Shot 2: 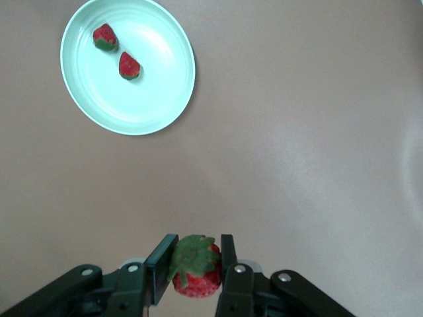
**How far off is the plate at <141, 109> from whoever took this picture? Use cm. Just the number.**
41.6

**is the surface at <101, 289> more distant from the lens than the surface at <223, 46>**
no

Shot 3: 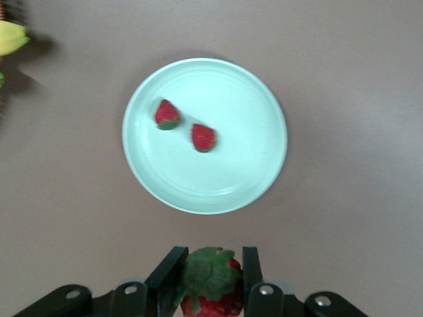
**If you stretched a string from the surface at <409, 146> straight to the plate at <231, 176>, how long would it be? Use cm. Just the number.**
23.4

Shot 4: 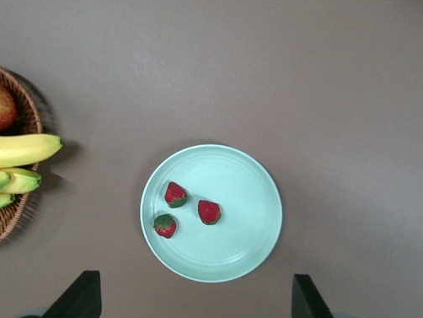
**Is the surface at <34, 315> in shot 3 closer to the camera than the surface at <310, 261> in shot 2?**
yes

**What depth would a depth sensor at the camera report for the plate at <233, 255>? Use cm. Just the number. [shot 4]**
47.5

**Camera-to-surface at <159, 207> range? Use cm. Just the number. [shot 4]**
47.2

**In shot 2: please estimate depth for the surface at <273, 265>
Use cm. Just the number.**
54.2

